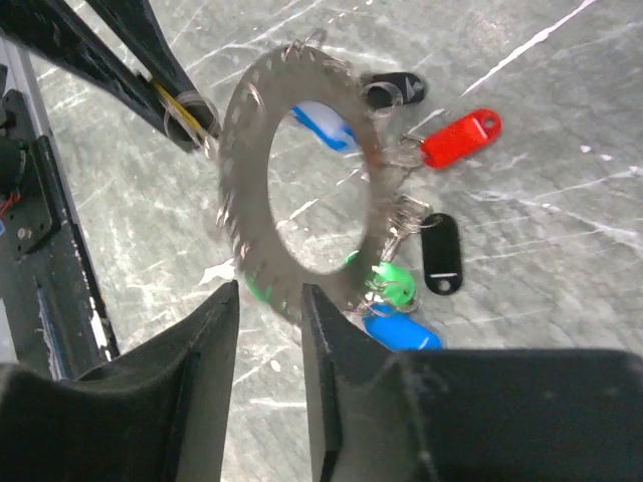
fingertip distance (the red key at pixel (470, 133)) ... 6.7 inches
fingertip distance (the blue key at pixel (400, 333)) ... 4.9 inches
